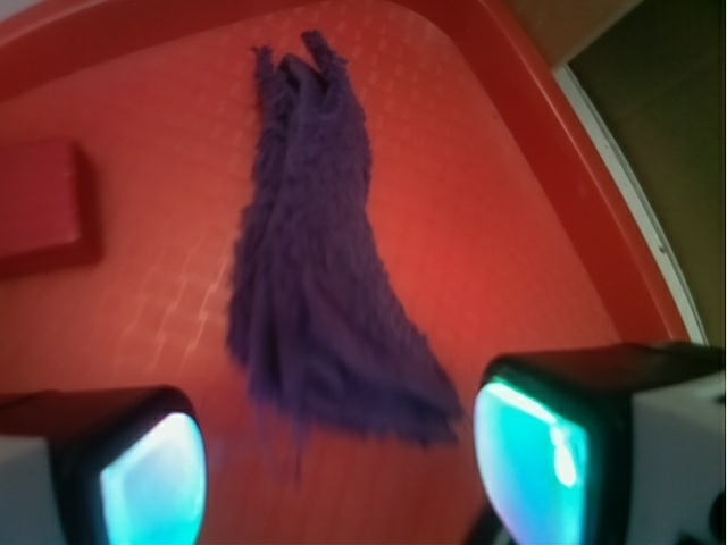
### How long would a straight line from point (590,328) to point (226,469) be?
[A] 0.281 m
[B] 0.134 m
[B] 0.134 m

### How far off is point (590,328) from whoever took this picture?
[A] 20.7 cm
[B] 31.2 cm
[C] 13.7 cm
[C] 13.7 cm

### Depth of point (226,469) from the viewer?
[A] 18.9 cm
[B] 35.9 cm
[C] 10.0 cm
[C] 10.0 cm

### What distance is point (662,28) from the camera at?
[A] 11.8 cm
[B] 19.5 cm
[A] 11.8 cm

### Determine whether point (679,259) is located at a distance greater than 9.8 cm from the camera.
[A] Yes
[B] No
[A] Yes

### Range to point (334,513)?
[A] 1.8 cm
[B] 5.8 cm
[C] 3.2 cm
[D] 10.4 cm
[D] 10.4 cm

